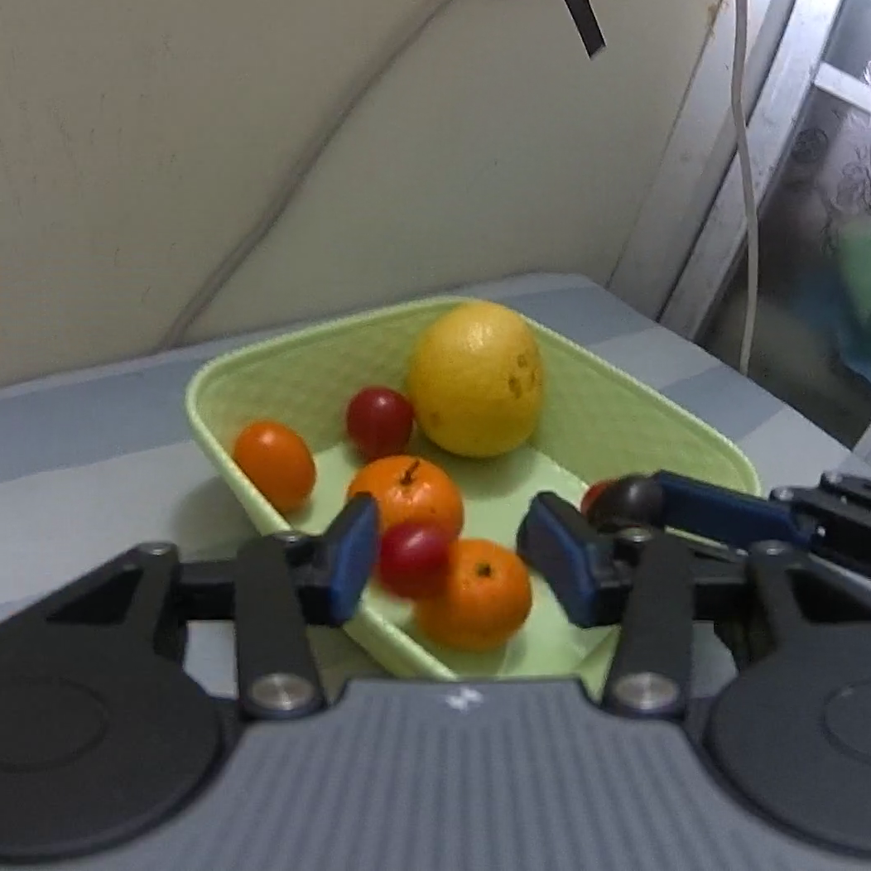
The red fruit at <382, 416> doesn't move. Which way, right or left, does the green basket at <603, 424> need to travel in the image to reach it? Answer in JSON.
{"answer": "left"}
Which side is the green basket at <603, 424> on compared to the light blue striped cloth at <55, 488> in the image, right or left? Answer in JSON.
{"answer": "right"}
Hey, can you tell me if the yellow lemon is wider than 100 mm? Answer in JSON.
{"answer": false}
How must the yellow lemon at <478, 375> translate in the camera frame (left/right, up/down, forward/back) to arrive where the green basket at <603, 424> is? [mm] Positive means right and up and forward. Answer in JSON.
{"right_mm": 58, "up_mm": -23, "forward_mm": 36}
